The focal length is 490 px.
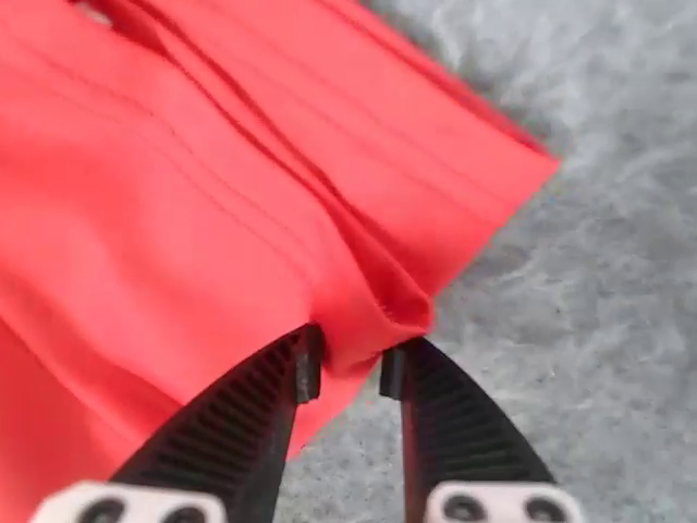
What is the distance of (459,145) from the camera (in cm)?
10.6

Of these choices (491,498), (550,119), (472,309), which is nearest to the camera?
(491,498)

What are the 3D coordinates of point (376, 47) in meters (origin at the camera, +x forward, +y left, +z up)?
(0.103, -0.007, 0.044)

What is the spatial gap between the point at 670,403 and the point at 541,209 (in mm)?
73

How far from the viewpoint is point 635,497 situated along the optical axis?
0.158m

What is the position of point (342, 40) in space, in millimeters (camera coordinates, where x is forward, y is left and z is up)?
(105, 0, 46)

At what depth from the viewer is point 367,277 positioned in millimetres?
124

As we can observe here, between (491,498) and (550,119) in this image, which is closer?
(491,498)

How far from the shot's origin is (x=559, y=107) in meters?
0.103

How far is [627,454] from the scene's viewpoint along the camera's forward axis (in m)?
0.149

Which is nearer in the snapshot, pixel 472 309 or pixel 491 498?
pixel 491 498

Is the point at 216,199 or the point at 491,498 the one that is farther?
the point at 216,199

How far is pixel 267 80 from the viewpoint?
11.4cm

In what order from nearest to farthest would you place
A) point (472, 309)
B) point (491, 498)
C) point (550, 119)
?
point (491, 498), point (550, 119), point (472, 309)

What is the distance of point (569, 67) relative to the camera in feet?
0.325

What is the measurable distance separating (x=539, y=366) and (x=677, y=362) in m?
0.035

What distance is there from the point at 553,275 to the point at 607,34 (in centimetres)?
5.4

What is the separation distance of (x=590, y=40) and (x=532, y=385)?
89 millimetres

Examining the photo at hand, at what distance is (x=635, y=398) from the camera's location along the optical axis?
0.138 meters

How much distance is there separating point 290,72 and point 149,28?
37mm

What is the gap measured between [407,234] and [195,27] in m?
0.068

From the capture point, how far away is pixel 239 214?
0.132 meters

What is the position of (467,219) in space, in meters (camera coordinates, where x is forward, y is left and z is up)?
(0.113, -0.029, 0.009)
